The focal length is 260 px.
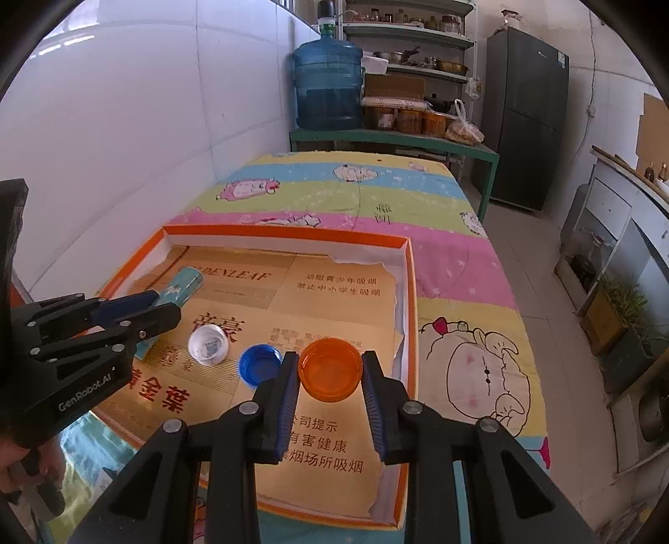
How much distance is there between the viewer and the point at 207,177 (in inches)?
18.01

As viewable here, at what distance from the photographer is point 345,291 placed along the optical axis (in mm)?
223

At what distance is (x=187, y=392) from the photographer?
0.156 m

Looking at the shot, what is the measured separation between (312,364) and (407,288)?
0.114 metres

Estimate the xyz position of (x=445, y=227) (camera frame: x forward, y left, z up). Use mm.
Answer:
(314, -152, 88)

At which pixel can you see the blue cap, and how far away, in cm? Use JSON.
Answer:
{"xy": [260, 365], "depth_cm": 16.5}

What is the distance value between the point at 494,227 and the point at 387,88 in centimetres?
107.8

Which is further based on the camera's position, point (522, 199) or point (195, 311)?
point (522, 199)

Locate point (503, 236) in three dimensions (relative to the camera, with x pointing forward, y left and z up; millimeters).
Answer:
(1286, -1045, 343)

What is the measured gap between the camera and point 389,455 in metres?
0.065

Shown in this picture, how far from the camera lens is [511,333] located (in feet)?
0.617

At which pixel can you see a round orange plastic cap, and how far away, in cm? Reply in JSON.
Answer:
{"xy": [330, 370], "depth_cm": 11.7}

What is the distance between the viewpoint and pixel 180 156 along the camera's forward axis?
0.360 meters

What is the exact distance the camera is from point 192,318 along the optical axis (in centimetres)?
20.0

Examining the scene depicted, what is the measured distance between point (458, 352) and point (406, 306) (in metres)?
0.057

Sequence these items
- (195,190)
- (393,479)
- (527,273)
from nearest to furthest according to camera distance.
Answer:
1. (393,479)
2. (195,190)
3. (527,273)

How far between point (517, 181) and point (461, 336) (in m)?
2.023

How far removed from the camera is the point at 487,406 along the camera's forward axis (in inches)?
5.73

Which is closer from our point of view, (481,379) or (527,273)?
(481,379)
